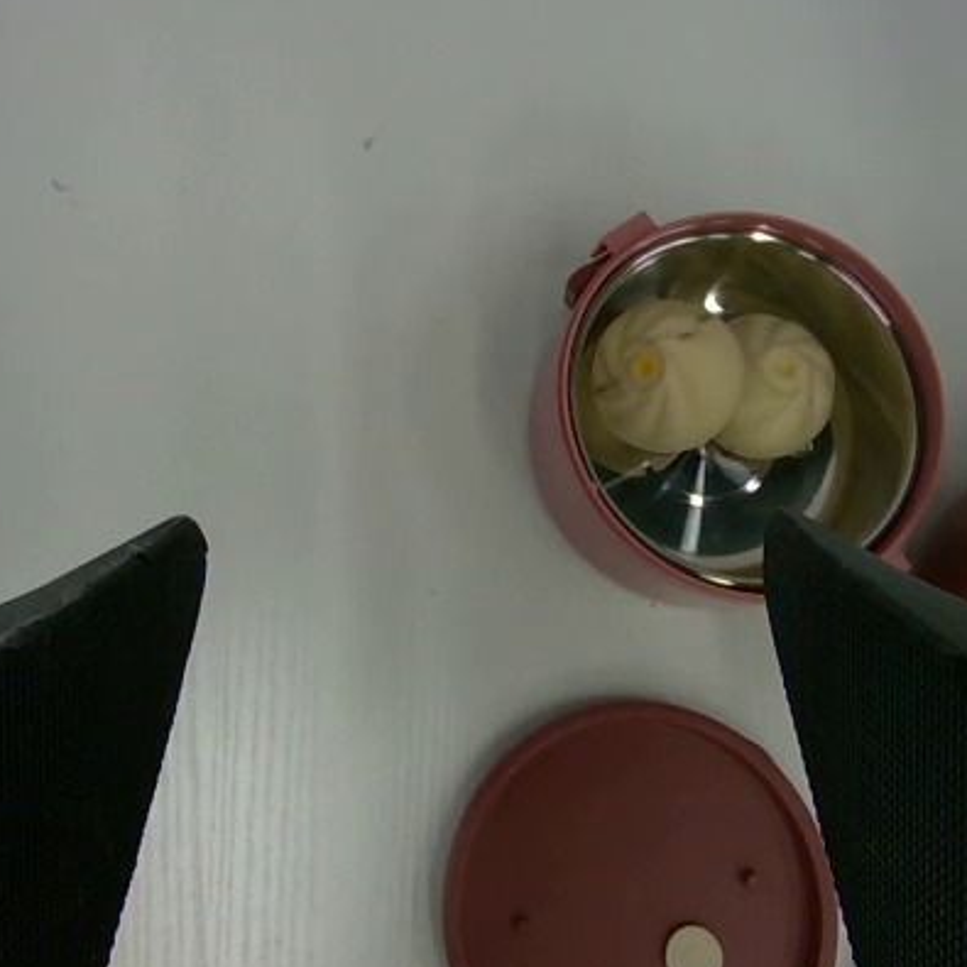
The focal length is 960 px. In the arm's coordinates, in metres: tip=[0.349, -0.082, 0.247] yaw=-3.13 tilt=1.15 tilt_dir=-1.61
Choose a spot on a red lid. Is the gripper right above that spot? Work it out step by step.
Red lid: at (635, 828)
Going straight down, the gripper lands at: (418, 621)
Gap right in the picture ~ 0.082 m
Gap up in the picture ~ -0.077 m
Picture right, in the arm's axes = (cos(yaw), sin(yaw)) = (cos(-3.13), sin(-3.13)) = (-1.000, -0.012)
Picture up, in the arm's axes = (-sin(yaw), cos(yaw)) = (0.012, -1.000)
Move = gap right * picture right + gap up * picture up = 0.082 * (-1.000, -0.012) + (-0.077) * (0.012, -1.000) = (-0.083, 0.076) m
New position = tip + move = (0.349, -0.082) + (-0.083, 0.076) = (0.266, -0.006) m
Length of the move = sqrt((-0.083)**2 + 0.076**2) = 0.113 m
Lined up (within 0.02 m)? 0.113 >= 0.02, so no
